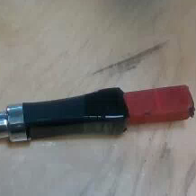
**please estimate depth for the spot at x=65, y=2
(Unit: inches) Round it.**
approximately 18 inches

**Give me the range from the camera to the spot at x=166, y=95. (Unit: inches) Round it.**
approximately 15 inches

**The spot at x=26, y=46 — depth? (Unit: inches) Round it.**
approximately 17 inches

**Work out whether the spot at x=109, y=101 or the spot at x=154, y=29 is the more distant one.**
the spot at x=154, y=29

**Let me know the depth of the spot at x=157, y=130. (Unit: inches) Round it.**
approximately 16 inches

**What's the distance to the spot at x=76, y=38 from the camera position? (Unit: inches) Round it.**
approximately 17 inches

